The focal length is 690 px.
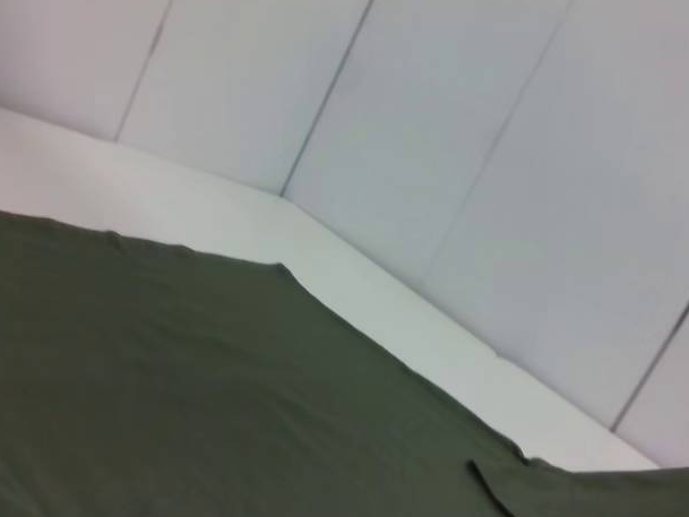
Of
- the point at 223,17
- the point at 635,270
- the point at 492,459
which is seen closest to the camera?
the point at 492,459

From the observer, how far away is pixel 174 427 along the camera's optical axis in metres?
0.420

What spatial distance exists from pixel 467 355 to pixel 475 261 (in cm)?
20.7

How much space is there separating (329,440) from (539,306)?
0.606 metres

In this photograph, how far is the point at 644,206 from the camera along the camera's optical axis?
951 millimetres

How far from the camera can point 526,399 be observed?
879 millimetres

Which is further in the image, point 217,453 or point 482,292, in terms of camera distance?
point 482,292

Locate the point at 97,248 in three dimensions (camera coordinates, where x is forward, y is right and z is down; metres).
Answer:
(0.650, -0.232, -0.010)

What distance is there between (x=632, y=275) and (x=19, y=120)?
865 millimetres

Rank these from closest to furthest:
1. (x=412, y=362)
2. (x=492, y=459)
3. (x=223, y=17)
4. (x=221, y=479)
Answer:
(x=221, y=479)
(x=492, y=459)
(x=412, y=362)
(x=223, y=17)

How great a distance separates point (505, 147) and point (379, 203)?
256mm

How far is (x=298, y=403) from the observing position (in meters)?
0.538

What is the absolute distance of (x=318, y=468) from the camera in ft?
1.505

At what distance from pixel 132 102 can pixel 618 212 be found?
750mm

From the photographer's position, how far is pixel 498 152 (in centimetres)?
110.7

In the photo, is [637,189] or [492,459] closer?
[492,459]

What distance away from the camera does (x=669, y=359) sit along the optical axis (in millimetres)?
904

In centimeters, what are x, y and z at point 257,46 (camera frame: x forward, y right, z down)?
(120.6, -15.2, -36.9)

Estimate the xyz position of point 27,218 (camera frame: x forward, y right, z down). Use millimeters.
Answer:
(633, -289, -36)

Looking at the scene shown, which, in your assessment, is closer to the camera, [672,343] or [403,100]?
[672,343]

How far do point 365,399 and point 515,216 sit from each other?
0.553 metres

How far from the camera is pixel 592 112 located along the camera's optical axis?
1015mm

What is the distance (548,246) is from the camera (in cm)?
103.2
